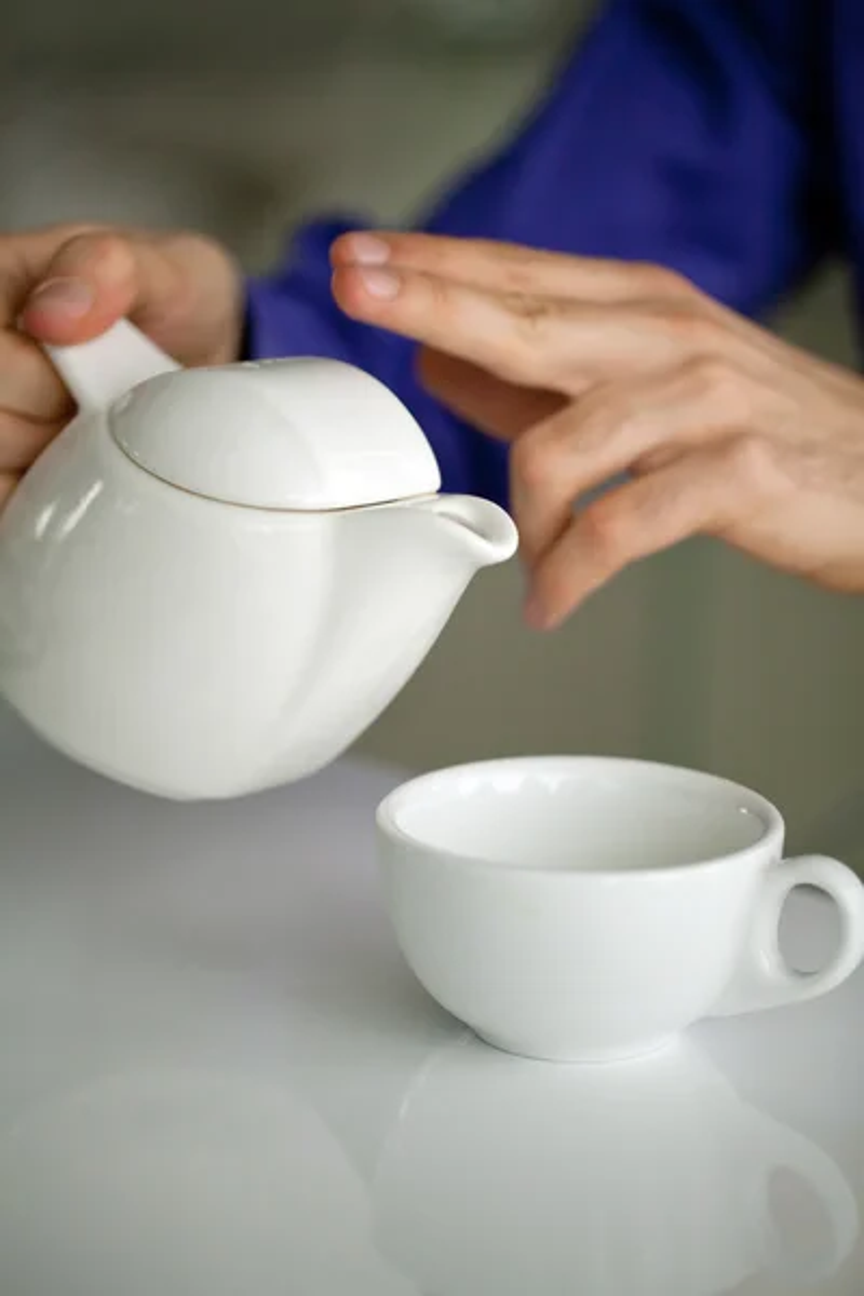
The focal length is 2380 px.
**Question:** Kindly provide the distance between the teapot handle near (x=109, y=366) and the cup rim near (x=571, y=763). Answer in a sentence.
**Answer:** The teapot handle near (x=109, y=366) and the cup rim near (x=571, y=763) are 16 centimetres apart.

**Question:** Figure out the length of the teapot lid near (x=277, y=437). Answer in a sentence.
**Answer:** The overall length of the teapot lid near (x=277, y=437) works out to 8 centimetres.

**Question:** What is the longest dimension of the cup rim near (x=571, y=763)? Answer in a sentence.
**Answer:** The estimated length of the cup rim near (x=571, y=763) is 9 centimetres.

